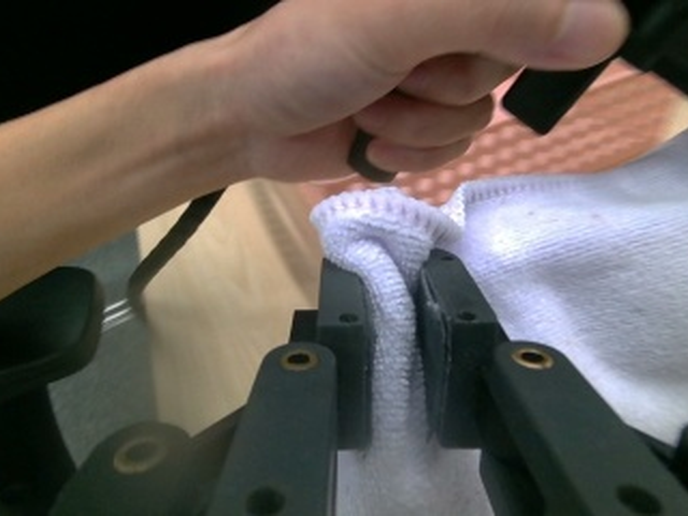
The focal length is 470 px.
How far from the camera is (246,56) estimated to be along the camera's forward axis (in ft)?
0.469

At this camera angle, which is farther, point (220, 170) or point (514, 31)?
point (220, 170)

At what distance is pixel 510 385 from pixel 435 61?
111 millimetres

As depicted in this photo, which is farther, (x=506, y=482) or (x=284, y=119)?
(x=284, y=119)

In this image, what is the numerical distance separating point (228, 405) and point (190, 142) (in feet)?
0.528

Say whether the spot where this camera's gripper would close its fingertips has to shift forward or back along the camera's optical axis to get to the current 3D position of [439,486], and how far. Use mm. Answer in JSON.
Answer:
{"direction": "back", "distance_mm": 26}

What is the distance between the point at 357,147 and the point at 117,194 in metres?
0.091

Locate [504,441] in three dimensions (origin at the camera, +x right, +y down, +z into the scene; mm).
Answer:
(24, 28, 70)

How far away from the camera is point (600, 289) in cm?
13.8

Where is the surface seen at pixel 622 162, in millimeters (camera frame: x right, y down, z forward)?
(211, -73, 351)

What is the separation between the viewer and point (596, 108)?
1.091 ft

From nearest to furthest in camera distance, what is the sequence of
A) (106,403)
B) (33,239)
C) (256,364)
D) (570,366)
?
(570,366) → (33,239) → (256,364) → (106,403)

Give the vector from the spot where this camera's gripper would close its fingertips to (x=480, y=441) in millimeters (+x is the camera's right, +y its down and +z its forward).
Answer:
(15, 23, -32)

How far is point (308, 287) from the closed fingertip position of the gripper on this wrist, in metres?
0.215

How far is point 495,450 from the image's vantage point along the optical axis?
0.072m

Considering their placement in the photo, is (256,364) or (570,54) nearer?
(570,54)

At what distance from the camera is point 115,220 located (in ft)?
0.593

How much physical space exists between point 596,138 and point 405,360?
1.042ft

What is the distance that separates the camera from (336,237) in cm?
9.7

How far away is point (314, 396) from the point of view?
2.45 inches

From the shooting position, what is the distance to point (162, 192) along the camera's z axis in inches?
6.92

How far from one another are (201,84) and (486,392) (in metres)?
0.131

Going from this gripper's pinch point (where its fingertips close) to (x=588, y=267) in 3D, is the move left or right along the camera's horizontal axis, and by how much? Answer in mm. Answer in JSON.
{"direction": "right", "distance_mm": 63}

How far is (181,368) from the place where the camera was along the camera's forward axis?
0.953 feet

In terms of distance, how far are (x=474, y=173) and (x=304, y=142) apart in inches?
7.22

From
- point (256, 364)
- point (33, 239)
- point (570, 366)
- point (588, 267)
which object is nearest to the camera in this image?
point (570, 366)

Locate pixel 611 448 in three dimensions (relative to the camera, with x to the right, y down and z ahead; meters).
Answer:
(0.030, 0.021, 0.052)
